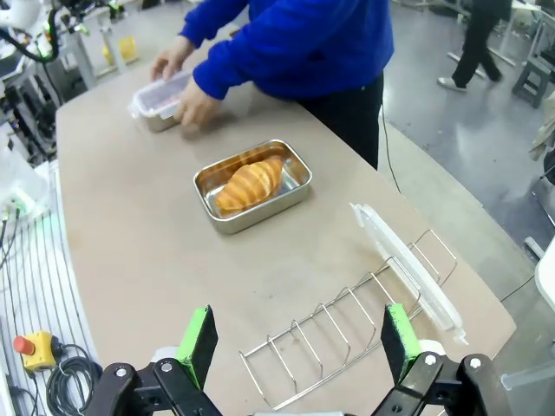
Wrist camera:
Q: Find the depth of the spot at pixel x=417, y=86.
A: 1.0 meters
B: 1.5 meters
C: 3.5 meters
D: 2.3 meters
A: D
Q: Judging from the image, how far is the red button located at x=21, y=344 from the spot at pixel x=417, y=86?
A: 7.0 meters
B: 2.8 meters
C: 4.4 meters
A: B
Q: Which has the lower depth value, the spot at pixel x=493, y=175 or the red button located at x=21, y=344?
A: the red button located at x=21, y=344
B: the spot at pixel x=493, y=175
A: A
